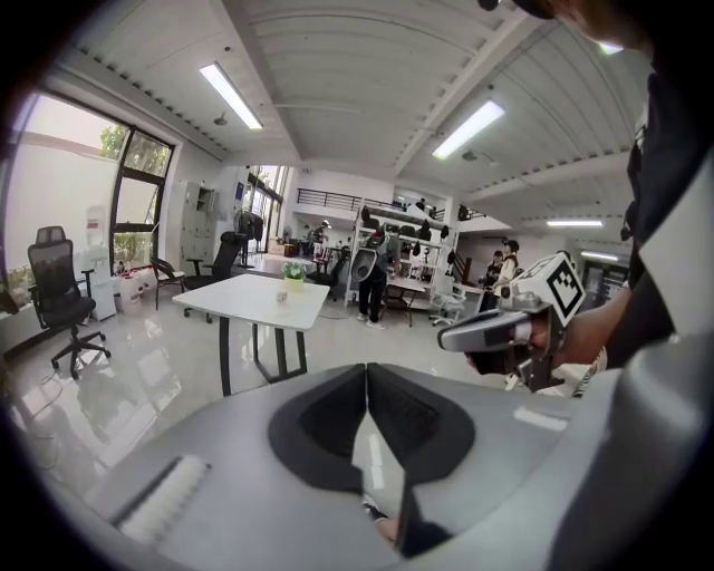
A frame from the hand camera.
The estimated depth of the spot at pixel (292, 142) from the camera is 2.20 m.
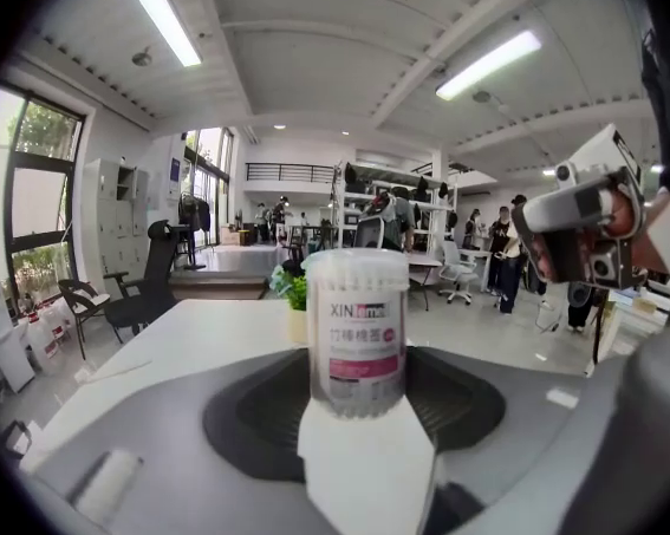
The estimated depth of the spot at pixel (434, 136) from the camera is 2.58 m.
